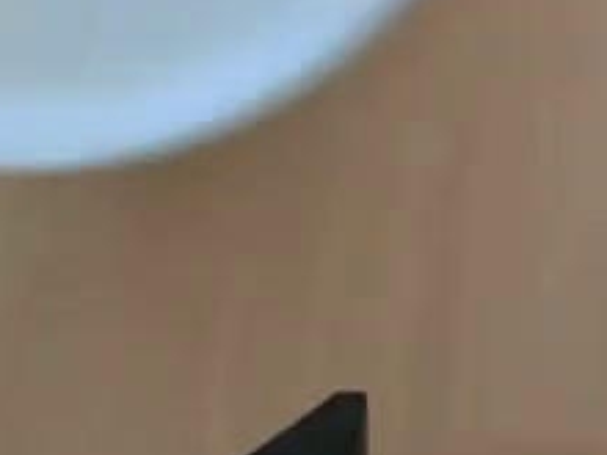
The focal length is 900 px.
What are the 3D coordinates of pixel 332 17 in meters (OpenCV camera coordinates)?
(0.007, -0.044, 0.191)

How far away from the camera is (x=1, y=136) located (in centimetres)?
18.5

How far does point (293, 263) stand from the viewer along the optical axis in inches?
8.34

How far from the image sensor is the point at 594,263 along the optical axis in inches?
8.80

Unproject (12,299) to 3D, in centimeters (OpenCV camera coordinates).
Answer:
(-6.3, 1.6, 20.3)

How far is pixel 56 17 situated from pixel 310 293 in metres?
0.081

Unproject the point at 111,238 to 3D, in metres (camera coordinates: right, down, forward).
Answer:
(-0.042, 0.003, 0.205)

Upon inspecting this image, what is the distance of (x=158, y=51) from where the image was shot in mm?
190

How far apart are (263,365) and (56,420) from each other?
0.158 feet

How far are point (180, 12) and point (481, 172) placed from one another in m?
0.079

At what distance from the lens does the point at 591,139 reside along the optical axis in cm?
22.0

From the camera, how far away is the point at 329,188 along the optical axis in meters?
0.211

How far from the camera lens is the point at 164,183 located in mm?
204

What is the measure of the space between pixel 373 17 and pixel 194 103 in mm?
42

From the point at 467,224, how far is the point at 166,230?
0.235ft

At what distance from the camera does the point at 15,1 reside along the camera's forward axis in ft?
0.593

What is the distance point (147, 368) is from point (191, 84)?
66 millimetres

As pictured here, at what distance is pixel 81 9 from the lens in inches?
7.26
